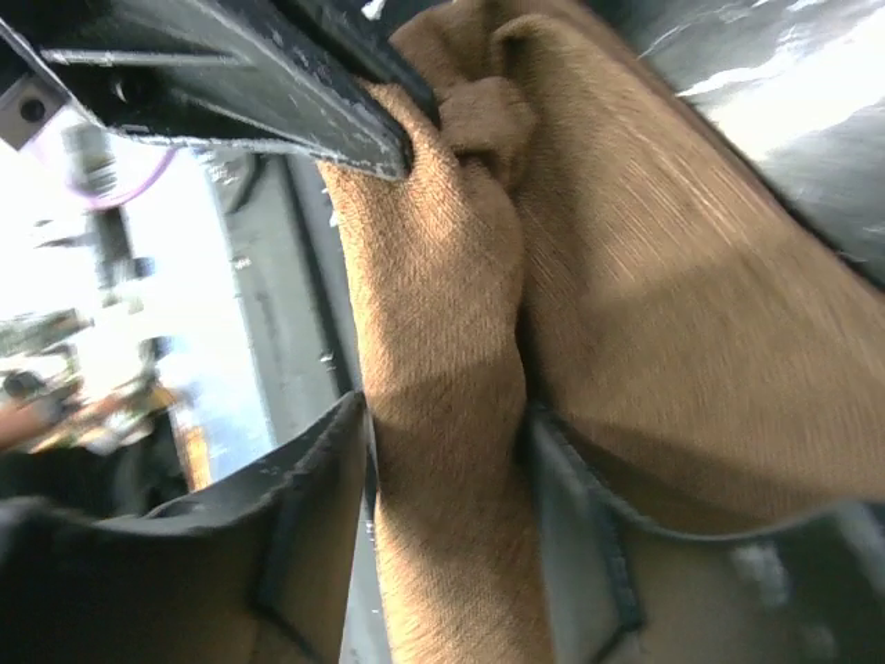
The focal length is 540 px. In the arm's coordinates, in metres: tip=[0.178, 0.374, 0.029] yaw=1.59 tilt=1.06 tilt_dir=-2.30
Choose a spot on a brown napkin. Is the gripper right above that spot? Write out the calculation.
Brown napkin: at (699, 338)
Going straight down, the gripper lands at: (497, 392)
Offset right in the image ≈ 0.061 m
Offset up in the image ≈ 0.028 m
Image right, in the arm's axes = (cos(yaw), sin(yaw)) = (cos(1.59), sin(1.59)) = (-0.019, 1.000)
Image up, in the arm's axes = (-sin(yaw), cos(yaw)) = (-1.000, -0.019)
Move = offset right × image right + offset up × image up = 0.061 × (-0.019, 1.000) + 0.028 × (-1.000, -0.019) = (-0.029, 0.060) m
Target = tip + move = (0.178, 0.374) + (-0.029, 0.060) = (0.149, 0.434) m
Length of the move = √((-0.029)² + 0.060²) = 0.067 m
Lined up (within 0.02 m)? 0.067 ≥ 0.02, so no
